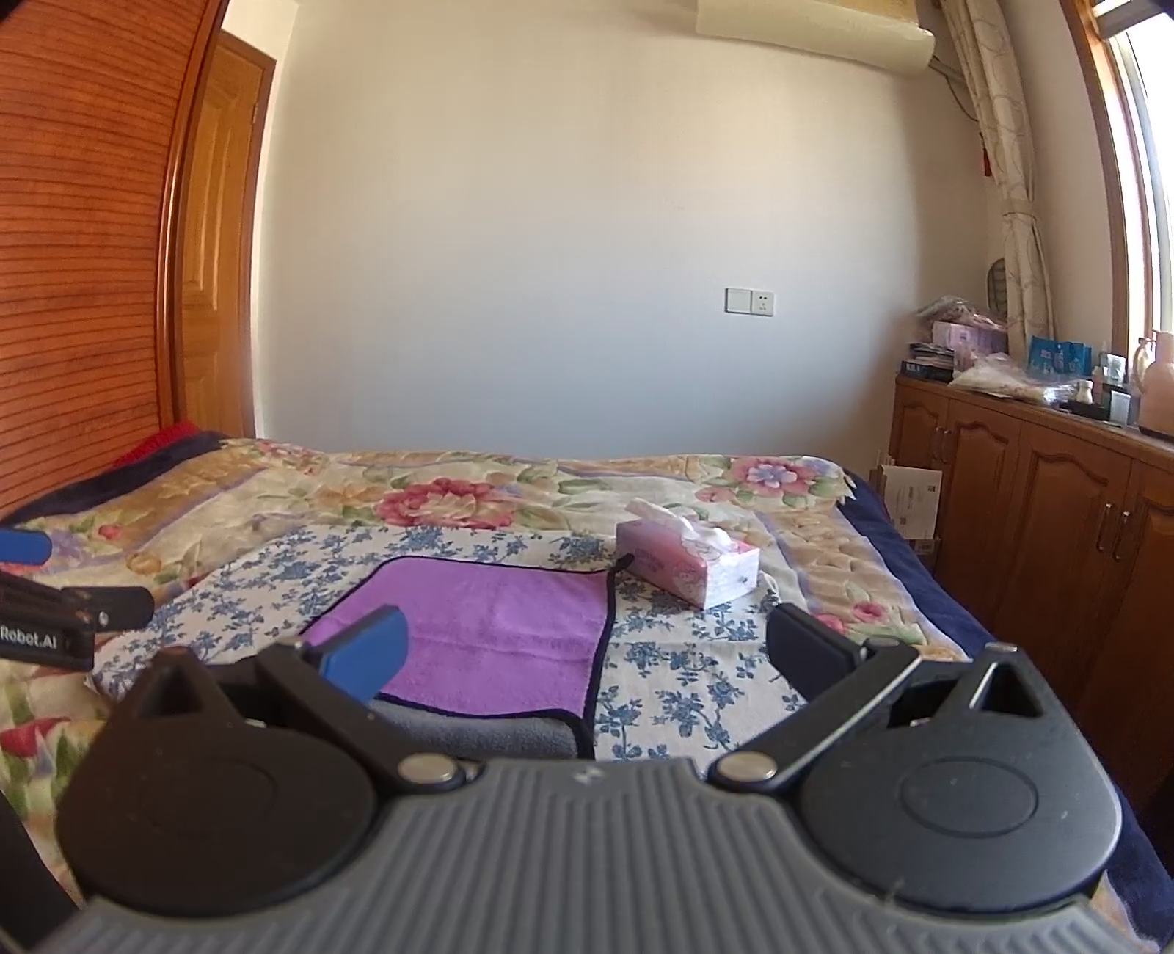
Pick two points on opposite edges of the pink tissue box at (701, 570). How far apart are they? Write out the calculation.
Physical span ≈ 17.8 cm
Opposite edges: (616, 551), (756, 583)
Span in pixels = sqrt((756 - 616)^2 + (583 - 551)^2) = 144 px
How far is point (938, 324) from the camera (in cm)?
156.0
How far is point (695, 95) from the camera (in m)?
1.591
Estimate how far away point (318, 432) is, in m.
2.053
